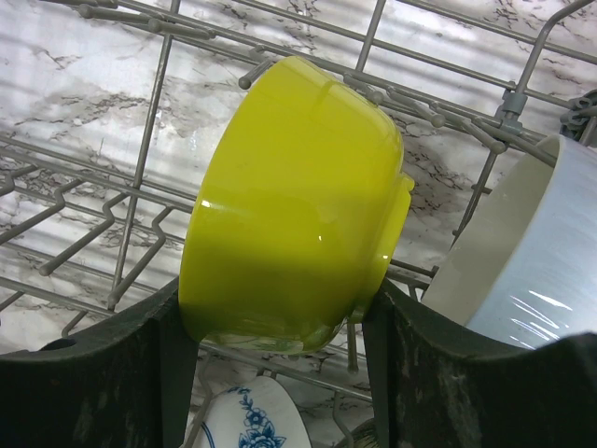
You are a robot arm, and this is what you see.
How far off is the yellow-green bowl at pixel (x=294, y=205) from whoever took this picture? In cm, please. Approx. 10.1cm
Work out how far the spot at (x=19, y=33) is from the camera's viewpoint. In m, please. Approx. 0.247m
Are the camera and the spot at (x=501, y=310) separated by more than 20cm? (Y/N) N
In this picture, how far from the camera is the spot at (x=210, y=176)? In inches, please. Approx. 3.9in
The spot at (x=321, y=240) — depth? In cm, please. Approx. 10.4cm
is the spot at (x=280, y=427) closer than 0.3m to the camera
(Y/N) Y
